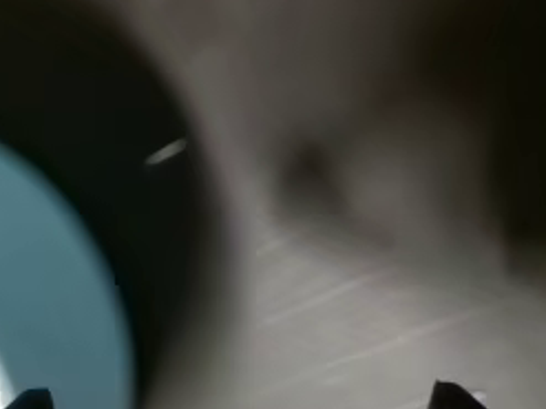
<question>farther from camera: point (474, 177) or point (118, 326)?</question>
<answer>point (118, 326)</answer>
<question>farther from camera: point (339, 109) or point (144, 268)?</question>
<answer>point (144, 268)</answer>
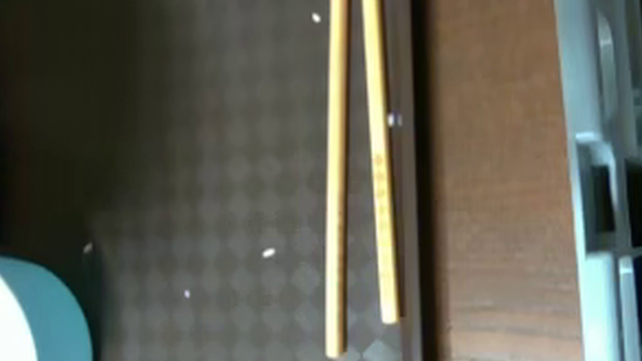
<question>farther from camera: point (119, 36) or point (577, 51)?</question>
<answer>point (119, 36)</answer>
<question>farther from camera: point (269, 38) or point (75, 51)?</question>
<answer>point (75, 51)</answer>
